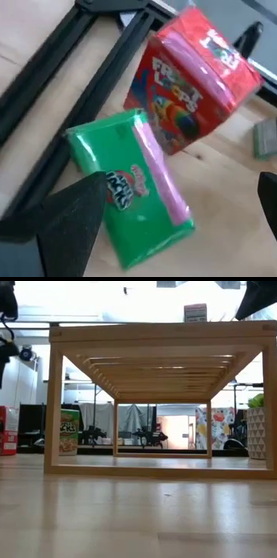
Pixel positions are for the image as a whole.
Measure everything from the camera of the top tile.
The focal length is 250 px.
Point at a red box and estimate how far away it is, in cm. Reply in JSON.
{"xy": [188, 80], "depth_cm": 16.0}
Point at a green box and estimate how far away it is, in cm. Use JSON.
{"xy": [134, 185], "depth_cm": 12.3}
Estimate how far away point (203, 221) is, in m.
0.26
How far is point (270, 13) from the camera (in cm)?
162.1
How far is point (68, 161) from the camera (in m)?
0.23
